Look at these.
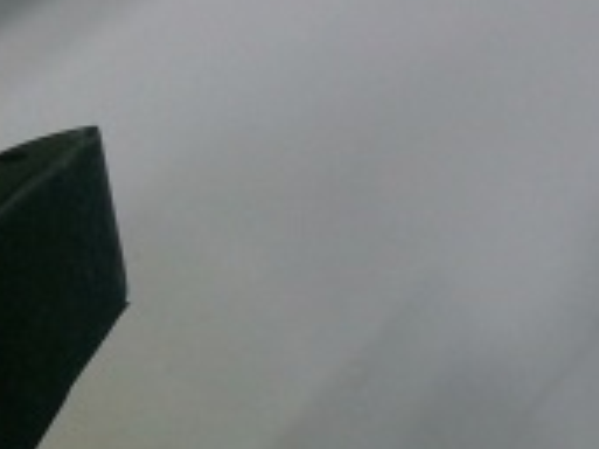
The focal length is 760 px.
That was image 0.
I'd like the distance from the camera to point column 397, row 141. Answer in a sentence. It's roughly 170mm from the lens.
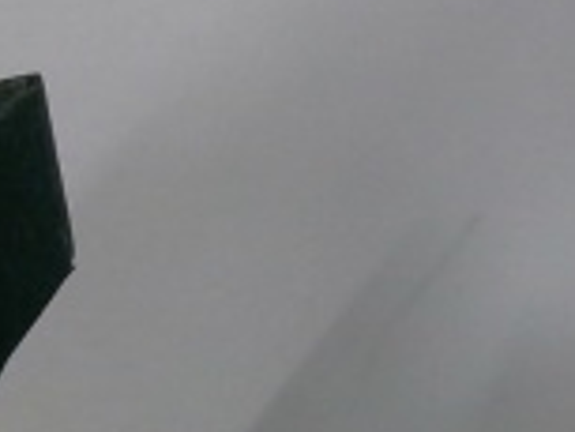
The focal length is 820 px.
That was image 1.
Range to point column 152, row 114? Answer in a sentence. The depth is 173mm.
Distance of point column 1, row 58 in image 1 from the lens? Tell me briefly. Roughly 191mm.
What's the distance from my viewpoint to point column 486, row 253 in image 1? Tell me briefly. 141mm.
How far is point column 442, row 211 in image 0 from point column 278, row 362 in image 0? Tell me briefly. ~46mm
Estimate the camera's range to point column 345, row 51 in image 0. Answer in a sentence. I'd say 187mm.
